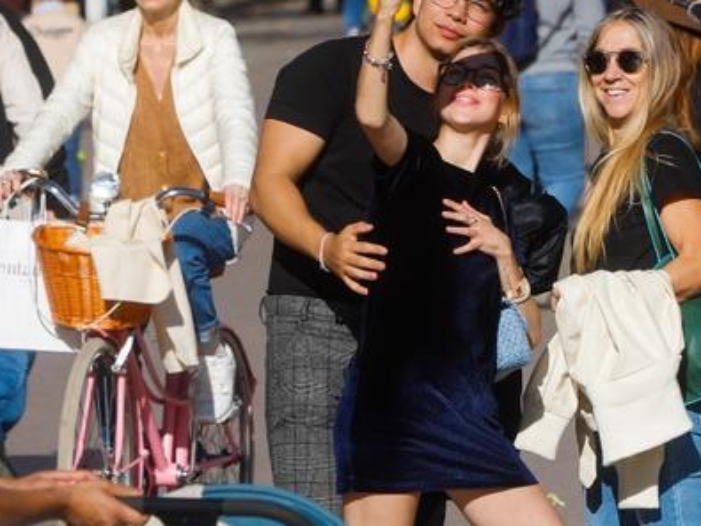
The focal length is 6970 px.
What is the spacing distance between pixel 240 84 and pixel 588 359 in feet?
19.8

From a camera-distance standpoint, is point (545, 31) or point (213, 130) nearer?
point (213, 130)

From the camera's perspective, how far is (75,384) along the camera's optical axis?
17920 mm

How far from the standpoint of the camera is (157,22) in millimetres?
19623

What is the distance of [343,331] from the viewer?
14.2 m

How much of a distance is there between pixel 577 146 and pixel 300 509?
17.6 metres

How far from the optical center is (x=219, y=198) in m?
18.8

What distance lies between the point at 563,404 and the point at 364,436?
78 cm

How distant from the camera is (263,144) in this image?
14.6 metres

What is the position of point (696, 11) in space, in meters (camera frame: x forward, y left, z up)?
(13.67, -0.68, 0.49)

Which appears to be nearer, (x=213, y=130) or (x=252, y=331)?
(x=213, y=130)

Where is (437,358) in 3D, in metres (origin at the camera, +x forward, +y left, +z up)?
(12.75, -0.16, -0.17)

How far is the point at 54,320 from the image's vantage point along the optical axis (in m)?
18.1

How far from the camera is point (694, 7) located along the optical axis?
1371 cm

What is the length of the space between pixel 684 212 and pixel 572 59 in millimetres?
13503

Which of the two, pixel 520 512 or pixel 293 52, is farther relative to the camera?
pixel 293 52

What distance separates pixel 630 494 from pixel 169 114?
5.90 metres

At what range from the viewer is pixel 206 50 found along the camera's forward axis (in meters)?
19.4

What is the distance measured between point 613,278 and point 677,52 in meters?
0.96

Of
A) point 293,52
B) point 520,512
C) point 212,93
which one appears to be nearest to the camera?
point 520,512

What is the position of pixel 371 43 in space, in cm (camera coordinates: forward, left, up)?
(1400, -4, 44)

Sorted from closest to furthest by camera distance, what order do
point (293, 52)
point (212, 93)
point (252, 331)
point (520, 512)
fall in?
point (520, 512)
point (212, 93)
point (252, 331)
point (293, 52)

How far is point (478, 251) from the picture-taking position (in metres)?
12.8
